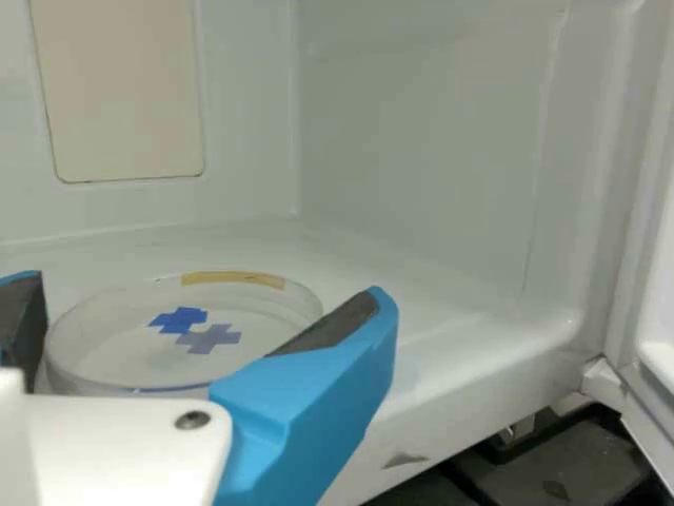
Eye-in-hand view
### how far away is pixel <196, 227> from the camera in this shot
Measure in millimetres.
Close to 372 millimetres.

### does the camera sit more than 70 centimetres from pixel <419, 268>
Nope

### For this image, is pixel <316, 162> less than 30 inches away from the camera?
Yep

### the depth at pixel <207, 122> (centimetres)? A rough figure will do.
36 centimetres from the camera.

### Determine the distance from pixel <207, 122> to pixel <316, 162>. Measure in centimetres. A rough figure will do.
That's roughly 9 centimetres.

